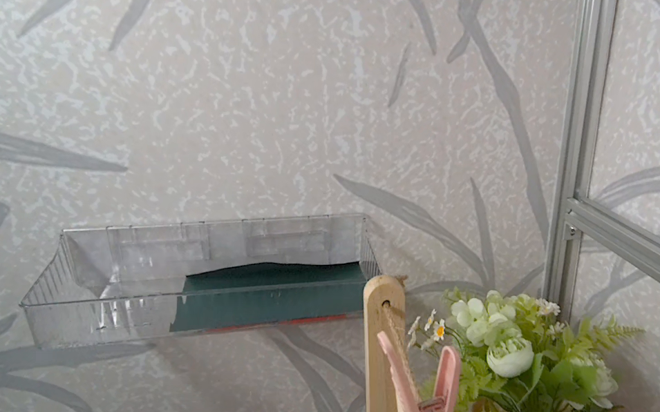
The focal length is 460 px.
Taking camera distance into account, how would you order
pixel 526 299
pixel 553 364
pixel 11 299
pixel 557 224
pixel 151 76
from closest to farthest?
1. pixel 553 364
2. pixel 526 299
3. pixel 151 76
4. pixel 11 299
5. pixel 557 224

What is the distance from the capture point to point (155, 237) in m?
0.59

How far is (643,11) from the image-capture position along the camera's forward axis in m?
0.49

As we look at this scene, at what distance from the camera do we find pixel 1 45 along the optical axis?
1.686 ft

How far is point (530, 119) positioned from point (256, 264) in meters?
0.40

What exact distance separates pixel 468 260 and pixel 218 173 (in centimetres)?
35.9

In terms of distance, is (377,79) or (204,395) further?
(204,395)

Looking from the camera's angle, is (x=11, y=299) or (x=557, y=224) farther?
(x=557, y=224)

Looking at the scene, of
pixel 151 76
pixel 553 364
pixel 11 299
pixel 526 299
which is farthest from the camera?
pixel 11 299

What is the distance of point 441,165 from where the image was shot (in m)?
0.61

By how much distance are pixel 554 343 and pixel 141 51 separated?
53.2cm

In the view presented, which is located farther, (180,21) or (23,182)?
(23,182)

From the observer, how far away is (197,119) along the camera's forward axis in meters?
0.56

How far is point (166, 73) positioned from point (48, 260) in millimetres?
249

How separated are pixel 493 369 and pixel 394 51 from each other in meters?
0.36

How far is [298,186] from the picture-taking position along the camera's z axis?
594 mm

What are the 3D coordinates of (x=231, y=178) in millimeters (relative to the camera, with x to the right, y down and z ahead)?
(-113, -30, 581)

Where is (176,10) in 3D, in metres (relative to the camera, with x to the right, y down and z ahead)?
(-0.155, -0.190, 0.518)

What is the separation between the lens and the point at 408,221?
0.63 meters

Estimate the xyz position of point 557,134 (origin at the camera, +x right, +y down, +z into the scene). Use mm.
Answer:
(317, -93, 611)

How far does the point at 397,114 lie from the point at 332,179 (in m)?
0.11

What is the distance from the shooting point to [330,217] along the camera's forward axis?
60.7 cm

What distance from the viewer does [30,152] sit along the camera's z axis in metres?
0.55
